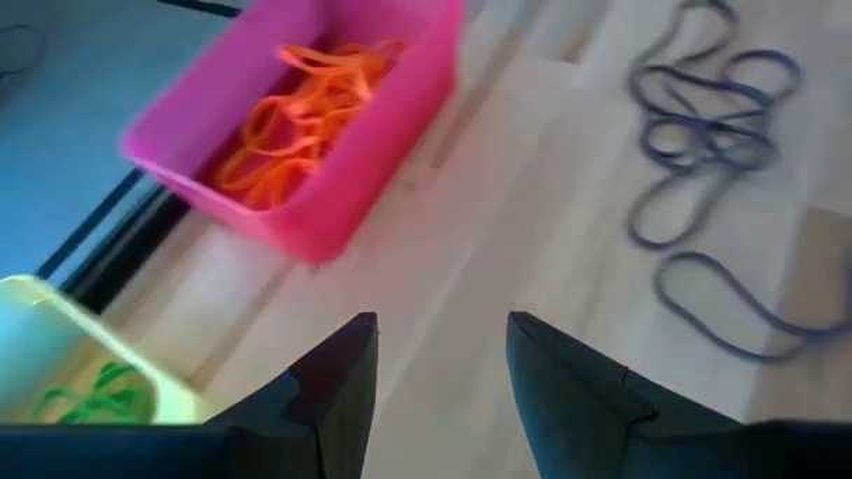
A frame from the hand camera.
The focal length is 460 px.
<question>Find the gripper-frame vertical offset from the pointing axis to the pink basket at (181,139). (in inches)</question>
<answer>up: 1.1</answer>
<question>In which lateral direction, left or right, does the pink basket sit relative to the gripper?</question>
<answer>left</answer>
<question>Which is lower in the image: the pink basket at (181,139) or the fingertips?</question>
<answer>the fingertips</answer>
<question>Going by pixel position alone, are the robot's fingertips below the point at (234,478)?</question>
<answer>no</answer>
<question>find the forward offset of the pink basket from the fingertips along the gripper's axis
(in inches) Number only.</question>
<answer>7.3</answer>
